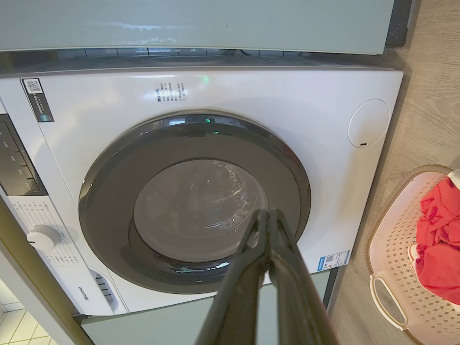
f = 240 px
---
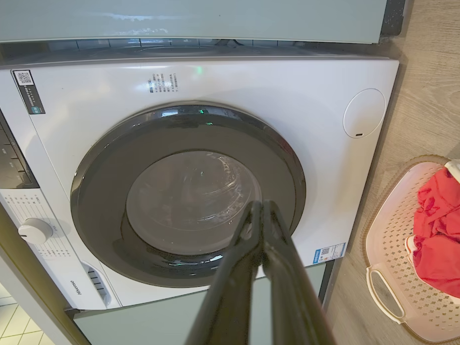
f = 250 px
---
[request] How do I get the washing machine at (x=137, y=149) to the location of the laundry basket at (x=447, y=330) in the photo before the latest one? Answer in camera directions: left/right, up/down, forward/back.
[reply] 52.9 centimetres to the right, 31.2 centimetres down, 0.9 centimetres back
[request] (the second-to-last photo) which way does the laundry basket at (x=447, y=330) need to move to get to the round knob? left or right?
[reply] left
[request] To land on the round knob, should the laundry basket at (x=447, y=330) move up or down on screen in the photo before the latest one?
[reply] up
